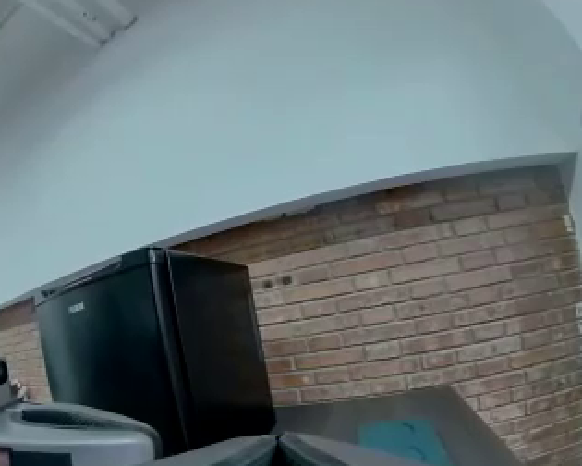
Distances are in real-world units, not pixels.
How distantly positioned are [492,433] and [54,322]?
0.973m

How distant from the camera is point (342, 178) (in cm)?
85.6

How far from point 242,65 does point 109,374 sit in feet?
3.647

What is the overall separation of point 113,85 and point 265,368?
1490mm

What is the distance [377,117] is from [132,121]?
1005 millimetres

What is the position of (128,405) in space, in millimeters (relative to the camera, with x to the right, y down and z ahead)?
(-287, 288, 380)

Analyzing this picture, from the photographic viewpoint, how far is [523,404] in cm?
67.0

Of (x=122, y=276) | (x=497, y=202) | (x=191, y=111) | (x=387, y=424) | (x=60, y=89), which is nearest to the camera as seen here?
(x=122, y=276)

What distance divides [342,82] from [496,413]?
1229 mm

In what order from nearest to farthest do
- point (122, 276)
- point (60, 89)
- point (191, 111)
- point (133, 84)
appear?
point (122, 276) → point (191, 111) → point (133, 84) → point (60, 89)

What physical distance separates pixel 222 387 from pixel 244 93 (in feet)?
3.193

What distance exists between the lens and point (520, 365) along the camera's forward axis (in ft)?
2.325

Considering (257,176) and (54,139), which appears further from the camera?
(54,139)

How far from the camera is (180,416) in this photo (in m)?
0.362

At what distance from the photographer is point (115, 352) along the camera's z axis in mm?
404

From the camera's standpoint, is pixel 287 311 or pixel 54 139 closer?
pixel 287 311

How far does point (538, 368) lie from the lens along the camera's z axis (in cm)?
68.7

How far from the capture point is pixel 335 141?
34.90 inches

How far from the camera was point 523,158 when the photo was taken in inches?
29.74

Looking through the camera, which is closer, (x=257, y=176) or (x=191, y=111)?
(x=257, y=176)

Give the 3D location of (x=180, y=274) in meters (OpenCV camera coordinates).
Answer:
(-0.198, 0.069, 0.473)

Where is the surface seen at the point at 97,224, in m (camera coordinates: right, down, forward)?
(-0.835, -0.067, 1.080)

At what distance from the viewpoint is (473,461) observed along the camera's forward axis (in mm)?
344
